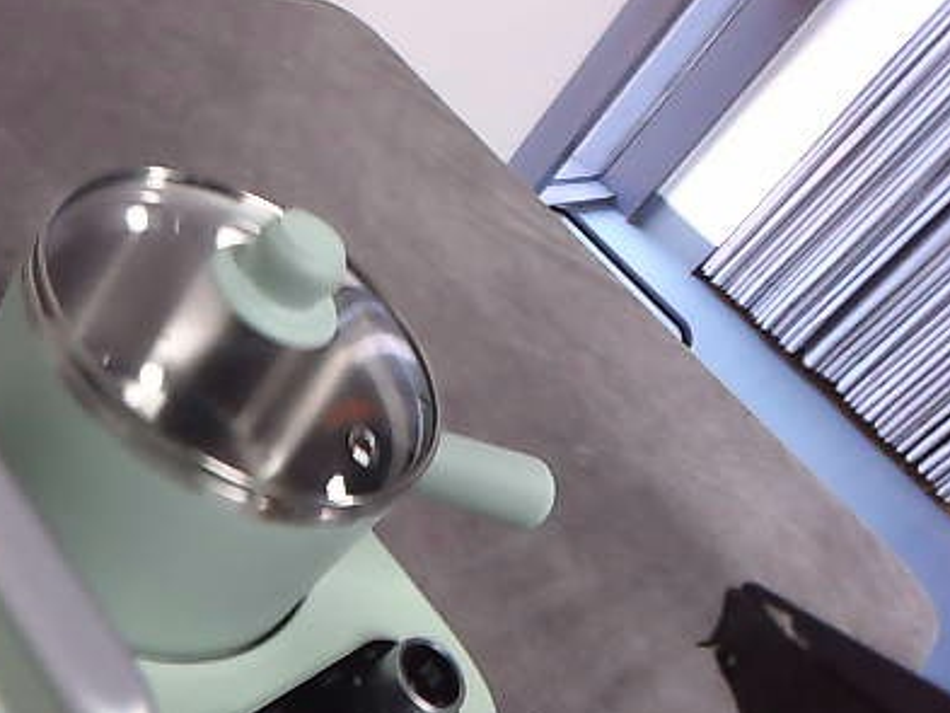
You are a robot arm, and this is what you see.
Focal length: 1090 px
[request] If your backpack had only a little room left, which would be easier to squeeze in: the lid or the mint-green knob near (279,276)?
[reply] The mint-green knob.
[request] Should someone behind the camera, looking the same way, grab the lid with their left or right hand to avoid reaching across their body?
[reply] Left.
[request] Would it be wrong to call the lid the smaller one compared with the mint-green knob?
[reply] Yes.
